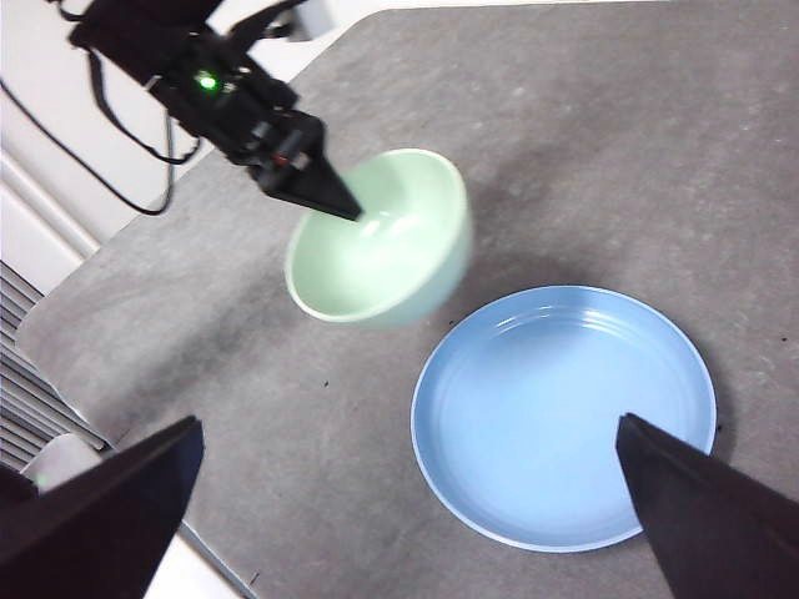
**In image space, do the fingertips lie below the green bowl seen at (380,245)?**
Yes.

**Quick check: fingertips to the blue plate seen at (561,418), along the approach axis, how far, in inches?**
Approx. 9.2 in.

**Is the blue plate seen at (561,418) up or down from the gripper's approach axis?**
Down.

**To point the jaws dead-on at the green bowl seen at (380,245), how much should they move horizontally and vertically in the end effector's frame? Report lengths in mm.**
Left by 24 mm, down by 53 mm.

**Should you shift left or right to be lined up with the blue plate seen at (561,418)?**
Right.

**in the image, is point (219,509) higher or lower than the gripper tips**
Lower.

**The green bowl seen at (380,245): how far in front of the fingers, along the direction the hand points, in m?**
Approx. 0.337 m.

